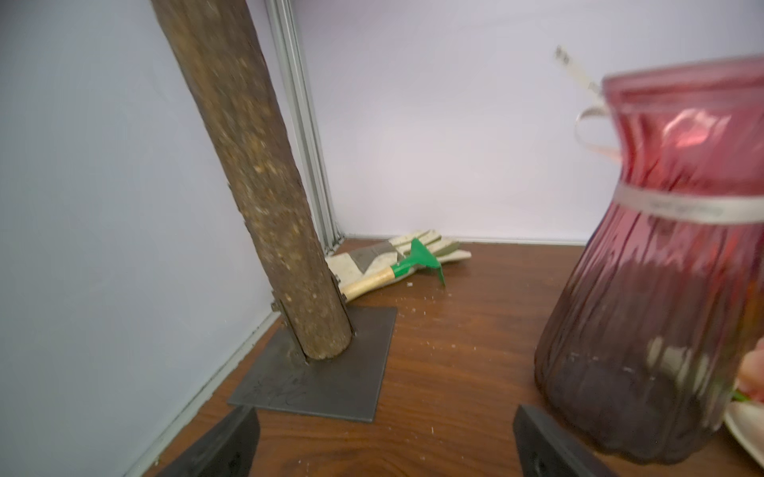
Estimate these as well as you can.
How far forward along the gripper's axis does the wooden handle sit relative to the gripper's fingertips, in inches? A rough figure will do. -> 10
